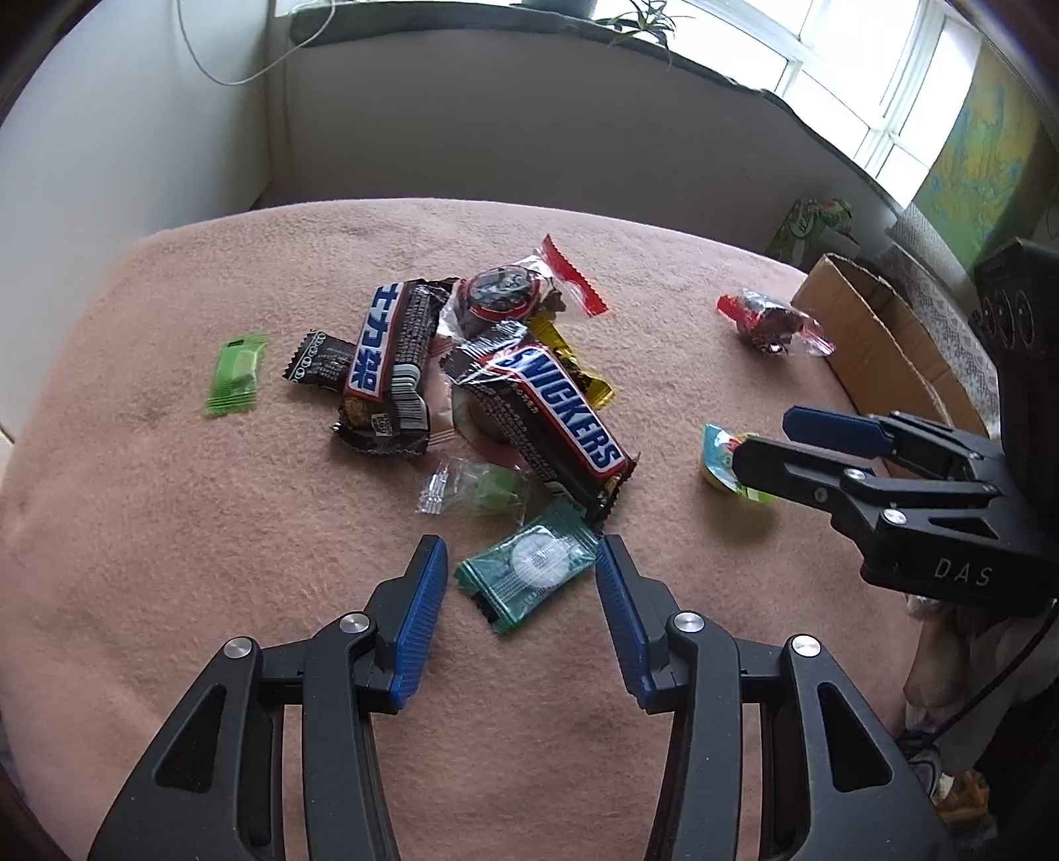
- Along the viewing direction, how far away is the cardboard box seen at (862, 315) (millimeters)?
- 205 mm
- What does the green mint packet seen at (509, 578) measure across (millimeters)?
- 23 mm
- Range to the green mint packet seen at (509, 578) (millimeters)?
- 120 mm
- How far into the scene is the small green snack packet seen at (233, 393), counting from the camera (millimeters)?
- 139 mm
